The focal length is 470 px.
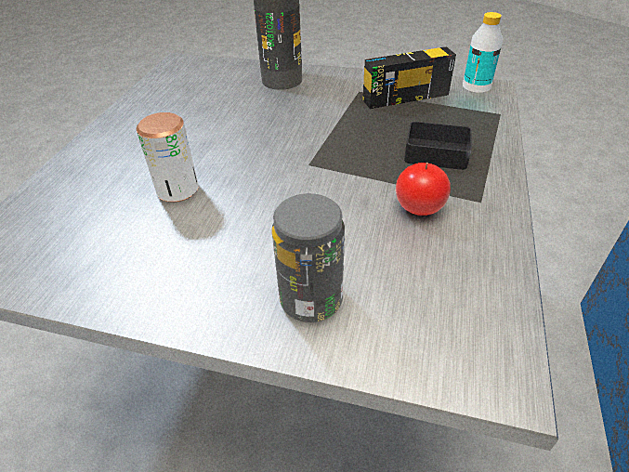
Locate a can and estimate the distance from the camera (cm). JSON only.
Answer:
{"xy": [168, 156], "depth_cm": 65.8}

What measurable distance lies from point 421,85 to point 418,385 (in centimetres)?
61.1

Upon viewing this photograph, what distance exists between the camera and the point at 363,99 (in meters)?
0.926

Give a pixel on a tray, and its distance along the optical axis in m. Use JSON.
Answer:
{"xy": [438, 139], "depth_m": 0.815}

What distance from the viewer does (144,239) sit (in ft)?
2.172

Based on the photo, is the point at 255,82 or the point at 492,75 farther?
the point at 255,82

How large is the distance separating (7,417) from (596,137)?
227.1 centimetres

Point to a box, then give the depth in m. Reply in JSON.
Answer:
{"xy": [408, 77], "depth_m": 0.883}

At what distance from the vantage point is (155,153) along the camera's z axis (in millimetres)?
652

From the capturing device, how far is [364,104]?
0.920 metres

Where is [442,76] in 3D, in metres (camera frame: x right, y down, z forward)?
(0.247, -0.308, 0.904)

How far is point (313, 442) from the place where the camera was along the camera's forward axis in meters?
1.108

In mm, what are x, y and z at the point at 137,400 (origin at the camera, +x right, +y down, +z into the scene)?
(-446, 414, 1188)

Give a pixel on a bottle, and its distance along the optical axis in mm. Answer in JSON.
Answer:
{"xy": [483, 55], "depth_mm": 893}

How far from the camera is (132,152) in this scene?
2.685ft

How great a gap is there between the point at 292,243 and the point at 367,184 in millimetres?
305

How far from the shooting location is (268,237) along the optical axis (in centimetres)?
65.9

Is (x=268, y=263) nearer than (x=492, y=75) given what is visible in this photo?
Yes

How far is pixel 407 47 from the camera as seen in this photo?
8.825 feet

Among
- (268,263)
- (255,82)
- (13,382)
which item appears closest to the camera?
(268,263)

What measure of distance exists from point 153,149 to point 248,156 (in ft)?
0.626
